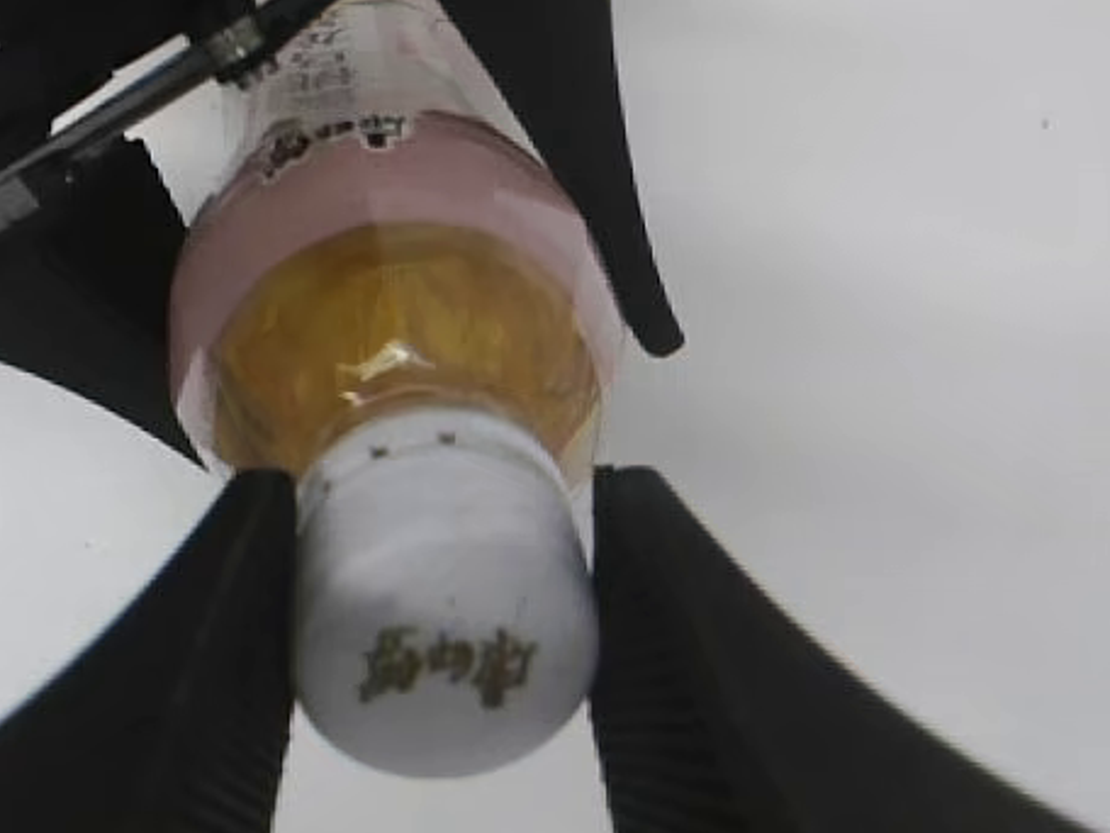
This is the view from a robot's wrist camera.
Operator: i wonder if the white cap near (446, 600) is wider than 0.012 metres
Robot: yes
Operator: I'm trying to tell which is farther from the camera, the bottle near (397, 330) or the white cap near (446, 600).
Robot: the bottle
